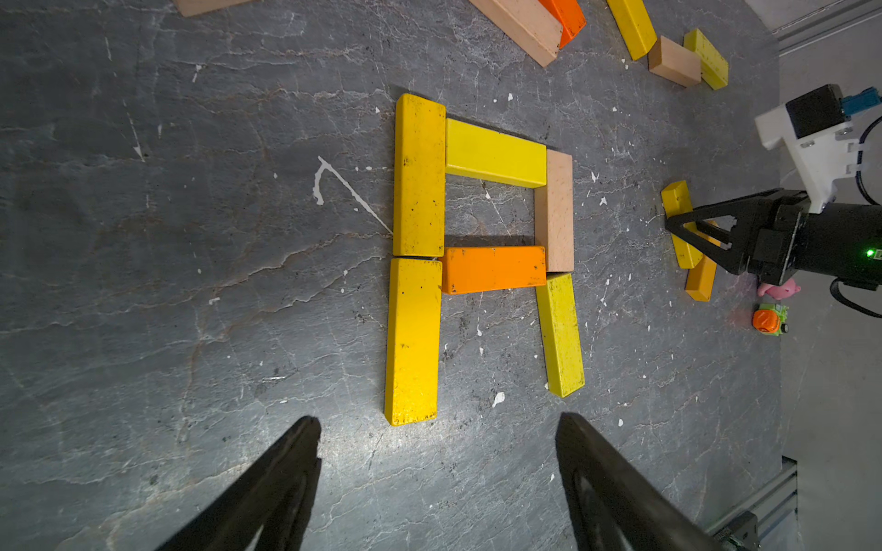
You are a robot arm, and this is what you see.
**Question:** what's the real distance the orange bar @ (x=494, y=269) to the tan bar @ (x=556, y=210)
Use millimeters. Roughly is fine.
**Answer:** about 74 millimetres

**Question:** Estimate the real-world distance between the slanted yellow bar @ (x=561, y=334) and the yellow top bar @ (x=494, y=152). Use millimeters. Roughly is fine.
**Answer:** about 139 millimetres

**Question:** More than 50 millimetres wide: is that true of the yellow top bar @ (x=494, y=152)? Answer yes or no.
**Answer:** no

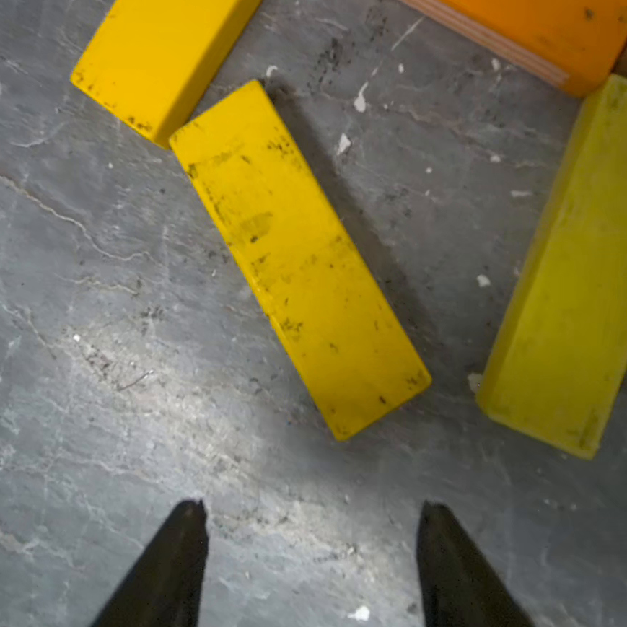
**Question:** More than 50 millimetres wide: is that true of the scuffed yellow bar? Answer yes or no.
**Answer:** no

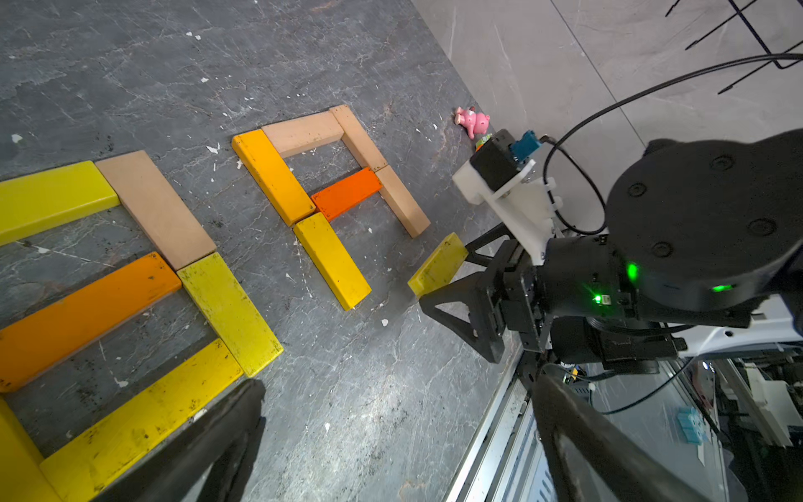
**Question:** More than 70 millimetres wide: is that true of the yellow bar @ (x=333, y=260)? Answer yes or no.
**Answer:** no

